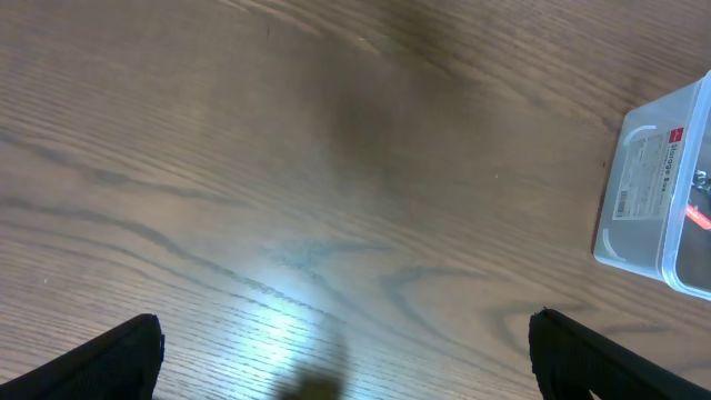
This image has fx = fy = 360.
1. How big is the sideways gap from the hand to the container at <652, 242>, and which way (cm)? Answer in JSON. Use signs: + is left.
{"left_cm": -23.6}
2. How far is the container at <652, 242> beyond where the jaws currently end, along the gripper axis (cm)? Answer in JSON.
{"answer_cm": 17.1}
